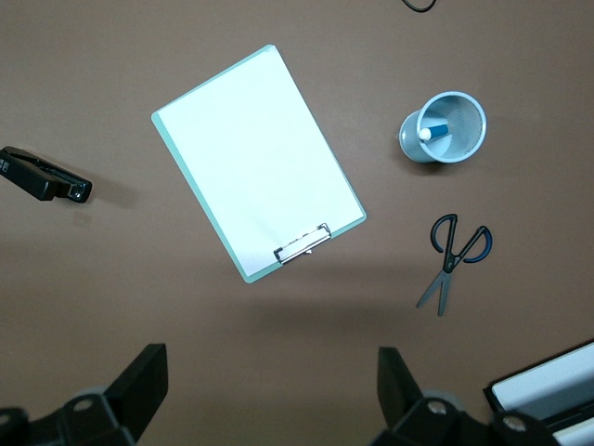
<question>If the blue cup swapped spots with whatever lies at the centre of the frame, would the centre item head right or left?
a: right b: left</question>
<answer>a</answer>
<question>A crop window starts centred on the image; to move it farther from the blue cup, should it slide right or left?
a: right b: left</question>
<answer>b</answer>
